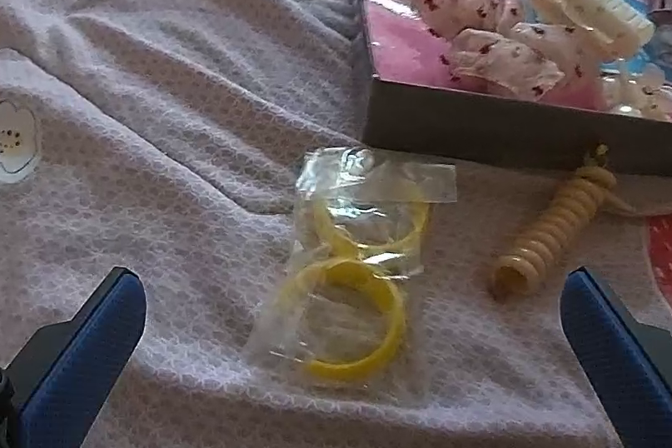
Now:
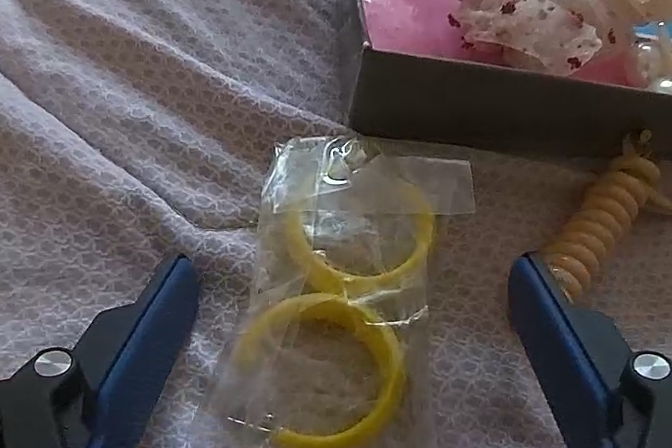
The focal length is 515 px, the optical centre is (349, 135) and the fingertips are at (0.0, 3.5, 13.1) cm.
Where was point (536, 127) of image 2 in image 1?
[510, 143]
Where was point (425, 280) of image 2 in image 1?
[420, 251]
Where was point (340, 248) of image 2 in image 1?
[356, 224]
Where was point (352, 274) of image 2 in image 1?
[365, 243]
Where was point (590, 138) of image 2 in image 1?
[558, 152]
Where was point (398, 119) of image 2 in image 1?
[401, 135]
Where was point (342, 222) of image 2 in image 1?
[358, 207]
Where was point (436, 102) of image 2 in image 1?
[429, 121]
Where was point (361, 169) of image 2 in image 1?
[372, 171]
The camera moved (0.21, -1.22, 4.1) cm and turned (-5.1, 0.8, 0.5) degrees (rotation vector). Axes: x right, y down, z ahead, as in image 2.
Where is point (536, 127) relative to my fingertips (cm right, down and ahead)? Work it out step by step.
In image 1: (510, 143)
Lens distortion: small
Without the rotation = (510, 143) rotated by (5.1, -0.8, -0.5) degrees = (502, 96)
Shift in x = 502 - 536 = -34 px
Pixels from centre = 502 - 349 = 153 px
Depth = (focal length · move right - pixels from centre · move ahead) / shift = (515 · 0.21 - 153 · 4.1) / (-34) = (108.15 - 627.3) / (-34) = -519.15 / (-34) = 15.3 cm
Right of the camera ≈ 5.8 cm
Down from the camera ≈ -0.2 cm
Offset = (right, down, depth) - fingertips = (5.8, -0.2, 15.3) - (0.0, 3.5, 13.1) = (5.8, -3.7, 2.2) cm
If I closed now, would that point be between the fingertips? no
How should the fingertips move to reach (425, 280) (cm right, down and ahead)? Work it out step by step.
In image 1: (420, 251)
Lens distortion: small
Without the rotation = (420, 251) rotated by (5.1, -0.8, -0.5) degrees = (412, 203)
Shift in y = 203 - 280 = -77 px
Pixels from centre = 203 - 135 = 68 px
Depth = (focal length · move down - pixels from centre · move ahead) / shift = (515 · (-1.22) - 68 · 4.1) / (-77) = (-628.3 - 278.8) / (-77) = -907.1 / (-77) = 11.8 cm
Right of the camera = (x - centre x) · depth / focal length = (425 - 349) · 11.8 / 515 = 1.7 cm
Down from the camera = (y - centre y) · depth / focal length = (280 - 135) · 11.8 / 515 = 3.3 cm
Offset = (right, down, depth) - fingertips = (1.7, 3.3, 11.8) - (0.0, 3.5, 13.1) = (1.7, -0.2, -1.3) cm
If I closed now, would that point be between the fingertips? yes
